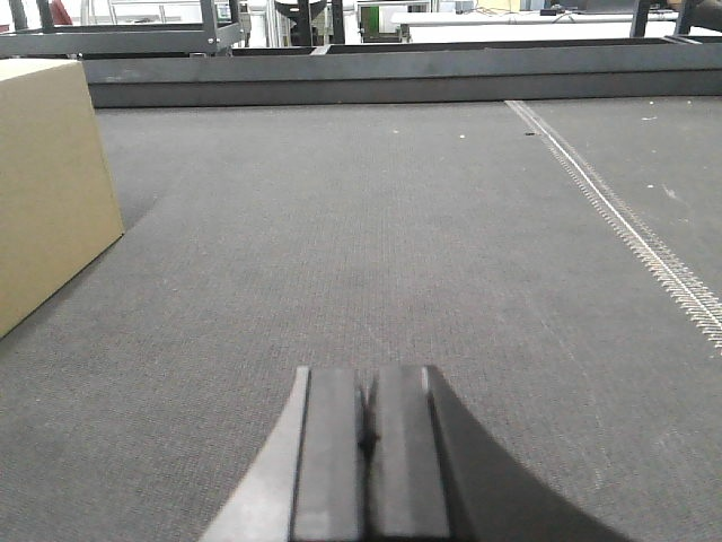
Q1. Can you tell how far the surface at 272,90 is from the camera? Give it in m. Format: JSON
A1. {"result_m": 0.945}

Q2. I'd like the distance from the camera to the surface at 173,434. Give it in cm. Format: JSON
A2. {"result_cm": 29.3}

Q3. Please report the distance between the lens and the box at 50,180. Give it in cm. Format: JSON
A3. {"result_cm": 41.7}

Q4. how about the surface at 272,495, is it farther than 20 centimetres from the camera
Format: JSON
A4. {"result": false}

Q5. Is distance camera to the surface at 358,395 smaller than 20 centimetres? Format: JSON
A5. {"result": true}

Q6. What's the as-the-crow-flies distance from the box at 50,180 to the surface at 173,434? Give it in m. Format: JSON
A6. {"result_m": 0.235}

